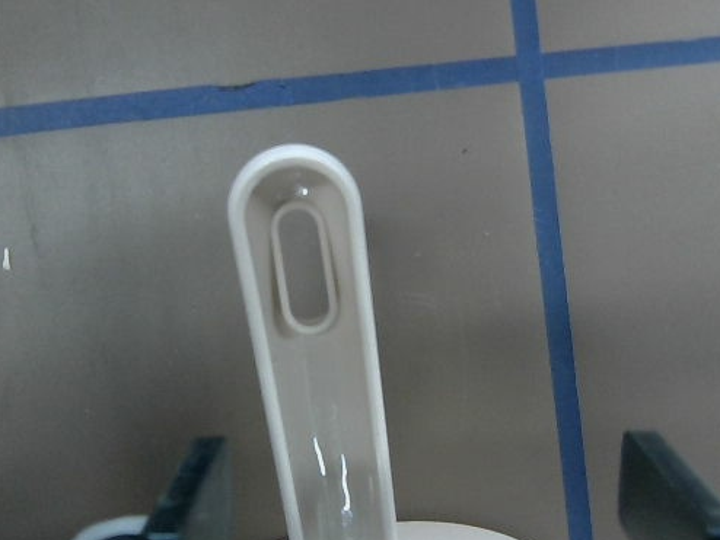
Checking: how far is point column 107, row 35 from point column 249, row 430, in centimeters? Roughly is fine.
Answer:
15 centimeters
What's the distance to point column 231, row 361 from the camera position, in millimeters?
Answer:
254 millimeters
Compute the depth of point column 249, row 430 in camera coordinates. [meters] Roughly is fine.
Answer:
0.26 meters
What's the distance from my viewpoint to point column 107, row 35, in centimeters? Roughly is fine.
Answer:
24 centimeters
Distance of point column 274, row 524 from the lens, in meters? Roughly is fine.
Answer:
0.26 meters
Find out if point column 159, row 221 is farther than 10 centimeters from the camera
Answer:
Yes
